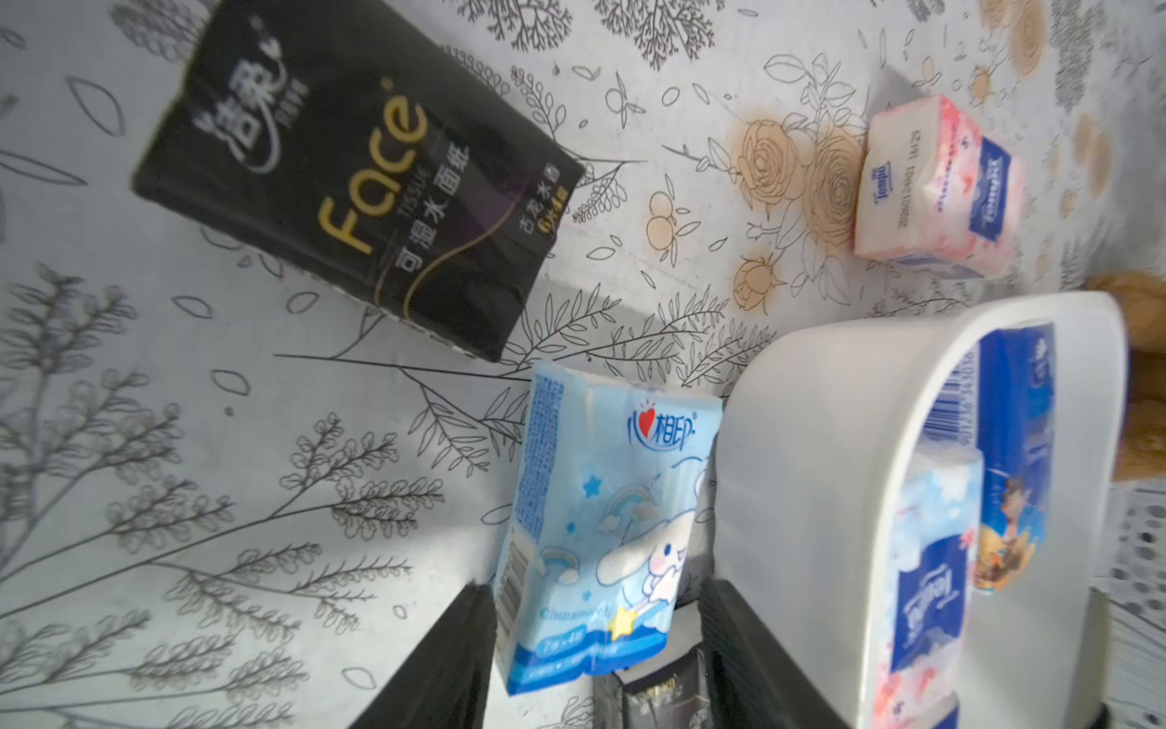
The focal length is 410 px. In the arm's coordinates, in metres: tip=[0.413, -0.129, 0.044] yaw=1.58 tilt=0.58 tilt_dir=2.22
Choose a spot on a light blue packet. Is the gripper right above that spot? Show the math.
Light blue packet: pixel (612, 517)
Going straight down, the gripper lands at: (583, 590)
Offset right in the picture: about 0.008 m
Offset up in the picture: about 0.016 m
Picture right, in the arm's axes = (cos(yaw), sin(yaw)) = (cos(1.58), sin(1.58)) = (-0.009, 1.000)
Picture up, in the arm's axes = (-sin(yaw), cos(yaw)) = (-1.000, -0.009)
Move = offset right * picture right + offset up * picture up = 0.008 * (-0.009, 1.000) + 0.016 * (-1.000, -0.009) = (-0.016, 0.008) m
Goal = tip + move = (0.413, -0.129) + (-0.016, 0.008) = (0.397, -0.121) m
Length of the move = sqrt((-0.016)^2 + 0.008^2) = 0.018 m
Lined up (within 0.02 m)? 0.018 < 0.02, so yes
